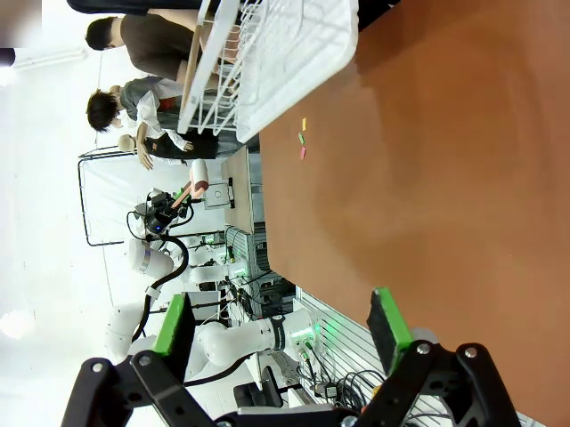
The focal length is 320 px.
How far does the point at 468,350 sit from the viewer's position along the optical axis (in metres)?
0.090

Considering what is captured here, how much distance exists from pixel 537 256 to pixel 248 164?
6.196ft

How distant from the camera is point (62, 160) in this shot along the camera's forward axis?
101.98 inches

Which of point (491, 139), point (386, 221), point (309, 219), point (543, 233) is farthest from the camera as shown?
point (309, 219)

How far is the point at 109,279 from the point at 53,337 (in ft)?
3.106

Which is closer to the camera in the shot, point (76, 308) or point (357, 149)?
point (357, 149)

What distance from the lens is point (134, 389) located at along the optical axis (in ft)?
0.285

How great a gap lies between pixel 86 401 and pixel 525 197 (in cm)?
41.0

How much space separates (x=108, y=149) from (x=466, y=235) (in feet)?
10.281

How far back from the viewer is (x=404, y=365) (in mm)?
86

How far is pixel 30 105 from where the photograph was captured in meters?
2.437

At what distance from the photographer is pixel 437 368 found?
8.9cm

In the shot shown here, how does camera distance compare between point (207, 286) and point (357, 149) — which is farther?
point (207, 286)

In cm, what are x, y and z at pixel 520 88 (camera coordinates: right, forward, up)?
(27.1, 27.9, 15.1)

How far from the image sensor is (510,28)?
26.7cm

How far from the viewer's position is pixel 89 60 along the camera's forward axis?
263.2 cm

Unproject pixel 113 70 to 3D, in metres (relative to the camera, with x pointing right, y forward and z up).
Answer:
(-1.762, 2.728, 1.529)

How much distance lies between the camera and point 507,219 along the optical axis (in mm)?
324

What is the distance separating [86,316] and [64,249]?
69.0 cm

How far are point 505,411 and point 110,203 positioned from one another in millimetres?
3204

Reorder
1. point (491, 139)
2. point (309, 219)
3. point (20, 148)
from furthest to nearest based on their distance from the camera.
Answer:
point (20, 148) → point (309, 219) → point (491, 139)

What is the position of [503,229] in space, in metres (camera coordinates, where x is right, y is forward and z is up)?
(0.266, 0.331, -0.012)
